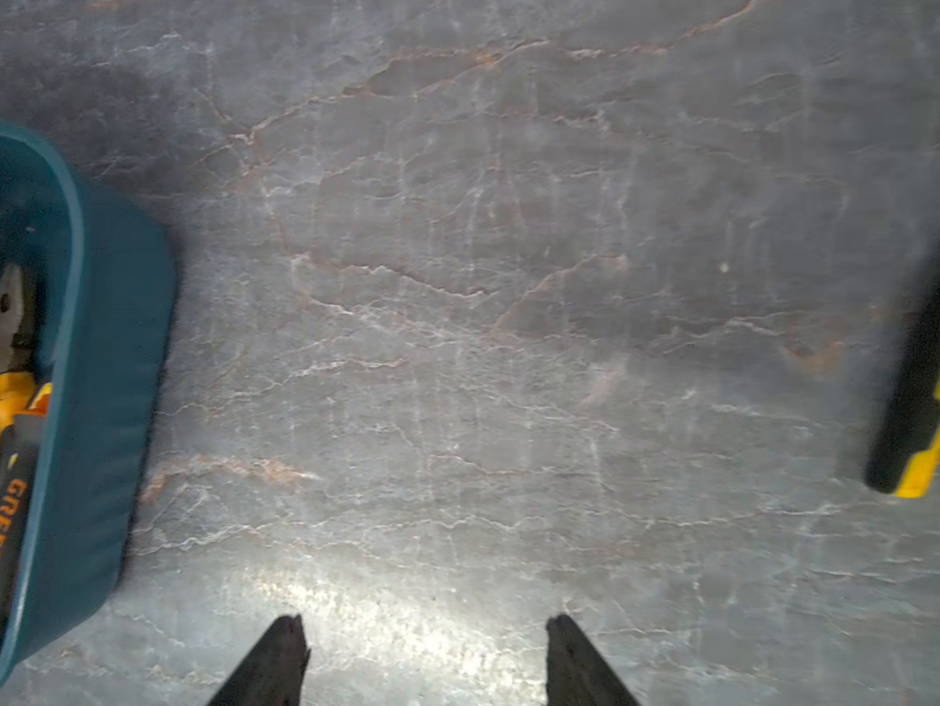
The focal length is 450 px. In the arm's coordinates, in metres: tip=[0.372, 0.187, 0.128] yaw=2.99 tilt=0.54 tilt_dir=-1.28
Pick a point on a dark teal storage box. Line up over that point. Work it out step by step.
Dark teal storage box: at (57, 231)
Going straight down, the gripper lands at: (483, 511)
Gap right in the image ≈ -0.244 m
Gap up in the image ≈ 0.136 m
Image right, in the arm's axes = (cos(yaw), sin(yaw)) = (cos(2.99), sin(2.99)) = (-0.989, 0.151)
Image up, in the arm's axes = (-sin(yaw), cos(yaw)) = (-0.151, -0.989)
Move = gap right × image right + gap up × image up = -0.244 × (-0.989, 0.151) + 0.136 × (-0.151, -0.989) = (0.221, -0.171) m
New position = tip + move = (0.372, 0.187) + (0.221, -0.171) = (0.593, 0.016) m
Length of the move = √(0.221² + (-0.171)²) = 0.279 m
Lined up to begin with (within 0.02 m)? 0.279 ≥ 0.02, so no
